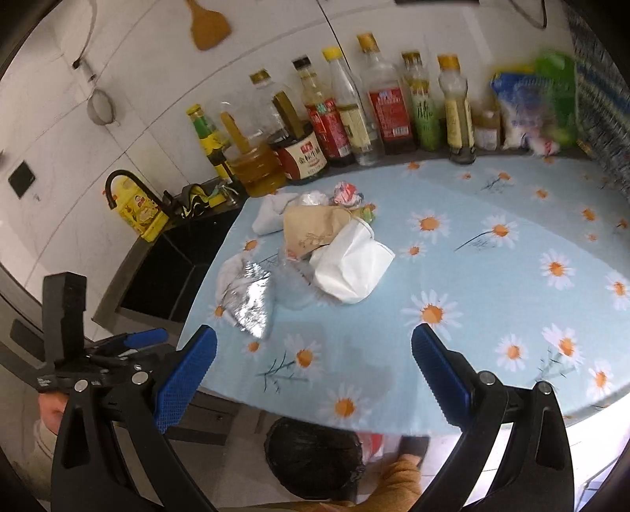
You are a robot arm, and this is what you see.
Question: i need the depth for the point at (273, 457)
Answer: 0.469 metres

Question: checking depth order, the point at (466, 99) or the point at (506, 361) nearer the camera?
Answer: the point at (506, 361)

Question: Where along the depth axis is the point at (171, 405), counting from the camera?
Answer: 0.065 metres

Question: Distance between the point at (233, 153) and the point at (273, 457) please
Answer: 0.744 metres

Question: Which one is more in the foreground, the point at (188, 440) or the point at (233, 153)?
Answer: the point at (233, 153)

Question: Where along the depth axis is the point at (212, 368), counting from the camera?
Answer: 0.301 metres

